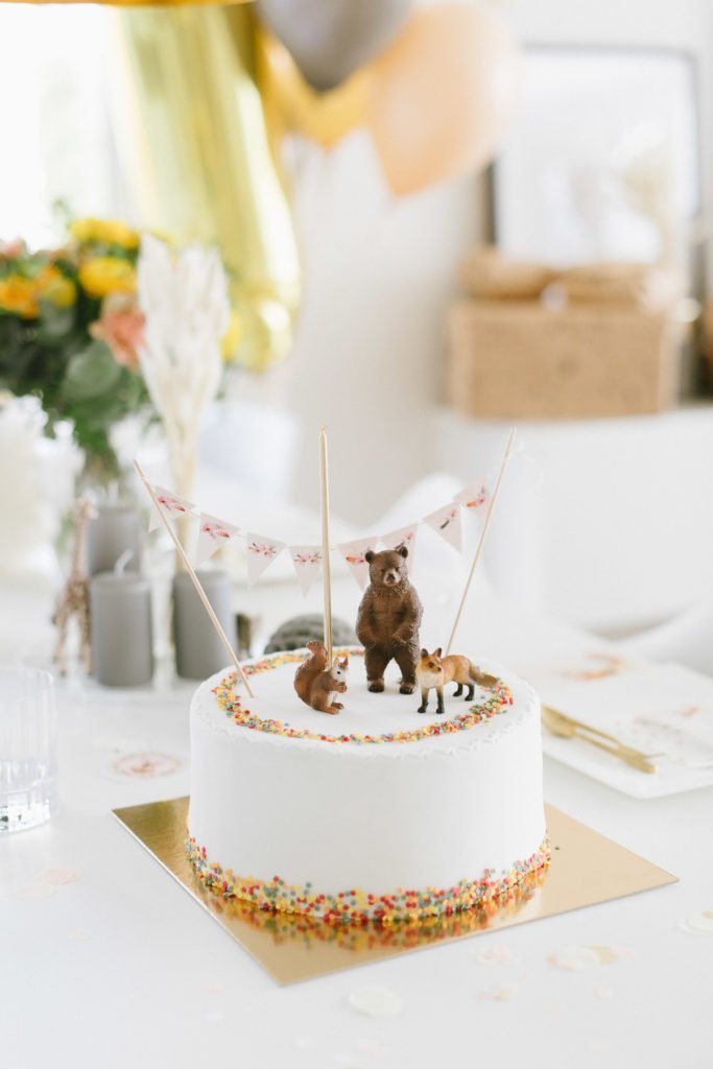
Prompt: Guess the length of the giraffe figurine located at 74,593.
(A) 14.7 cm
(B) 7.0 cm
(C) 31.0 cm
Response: (A) 14.7 cm

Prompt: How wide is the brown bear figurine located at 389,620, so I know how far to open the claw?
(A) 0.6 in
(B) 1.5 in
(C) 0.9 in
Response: (B) 1.5 in

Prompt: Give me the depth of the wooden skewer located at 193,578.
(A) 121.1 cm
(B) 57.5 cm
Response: (A) 121.1 cm

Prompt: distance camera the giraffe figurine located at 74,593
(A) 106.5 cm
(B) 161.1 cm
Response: (B) 161.1 cm

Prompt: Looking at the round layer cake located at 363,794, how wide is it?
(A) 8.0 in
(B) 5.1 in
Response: (A) 8.0 in

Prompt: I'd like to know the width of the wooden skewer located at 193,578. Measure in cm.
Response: 0.3 cm

